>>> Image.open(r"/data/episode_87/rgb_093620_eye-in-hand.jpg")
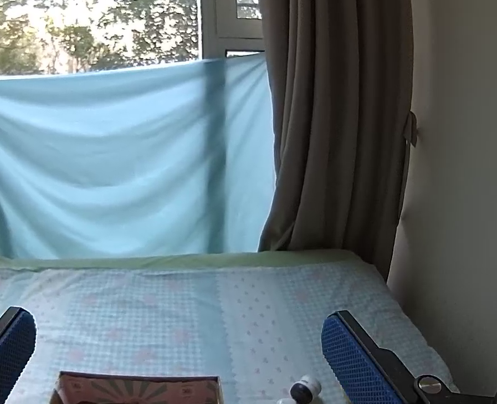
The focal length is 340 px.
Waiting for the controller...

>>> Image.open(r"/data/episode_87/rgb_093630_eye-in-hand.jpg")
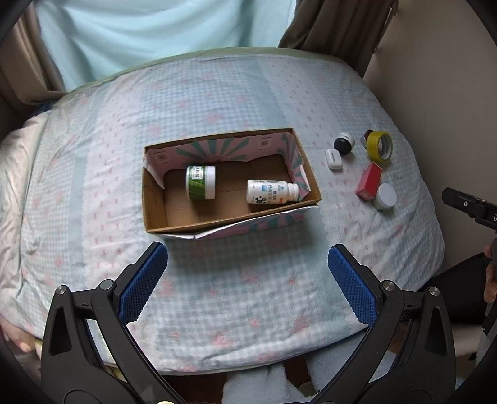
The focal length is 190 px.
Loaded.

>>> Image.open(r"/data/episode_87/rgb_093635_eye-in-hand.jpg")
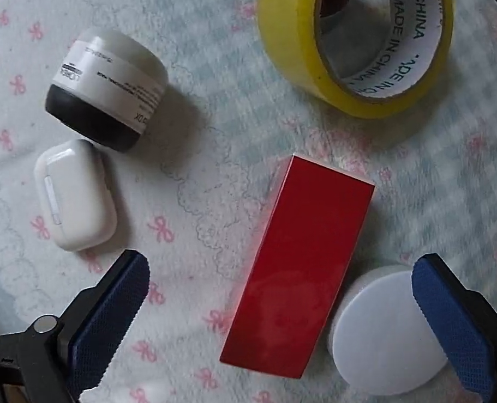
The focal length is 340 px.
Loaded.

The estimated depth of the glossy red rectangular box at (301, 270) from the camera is 0.143 m.
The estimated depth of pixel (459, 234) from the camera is 0.174 m.
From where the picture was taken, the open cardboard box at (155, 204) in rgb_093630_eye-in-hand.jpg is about 0.337 m away.
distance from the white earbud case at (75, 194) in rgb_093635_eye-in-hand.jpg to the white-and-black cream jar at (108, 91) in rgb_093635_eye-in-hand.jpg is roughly 0.061 m
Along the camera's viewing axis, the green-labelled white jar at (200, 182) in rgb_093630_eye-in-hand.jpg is 0.356 m out.
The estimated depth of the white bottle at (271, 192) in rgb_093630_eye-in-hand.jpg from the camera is 0.384 m.
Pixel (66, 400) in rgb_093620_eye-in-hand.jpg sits 0.508 m from the camera.
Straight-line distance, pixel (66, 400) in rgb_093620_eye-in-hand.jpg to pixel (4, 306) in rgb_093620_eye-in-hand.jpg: 0.459 m.
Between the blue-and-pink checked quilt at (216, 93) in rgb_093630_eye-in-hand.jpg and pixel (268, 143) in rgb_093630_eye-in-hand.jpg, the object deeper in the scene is the blue-and-pink checked quilt at (216, 93) in rgb_093630_eye-in-hand.jpg.
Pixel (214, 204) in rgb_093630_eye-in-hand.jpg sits 0.411 m from the camera.
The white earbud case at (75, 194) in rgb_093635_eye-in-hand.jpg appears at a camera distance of 0.159 m.
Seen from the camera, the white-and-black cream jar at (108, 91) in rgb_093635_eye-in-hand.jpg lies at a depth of 0.128 m.
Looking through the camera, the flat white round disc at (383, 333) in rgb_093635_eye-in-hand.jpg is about 0.139 m away.
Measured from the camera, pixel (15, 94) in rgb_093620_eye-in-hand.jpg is 0.982 m away.
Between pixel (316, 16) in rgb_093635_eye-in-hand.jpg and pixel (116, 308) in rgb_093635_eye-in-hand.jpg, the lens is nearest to pixel (116, 308) in rgb_093635_eye-in-hand.jpg.
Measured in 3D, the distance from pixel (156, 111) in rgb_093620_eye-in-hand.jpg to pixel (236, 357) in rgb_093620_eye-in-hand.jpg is 0.830 m.
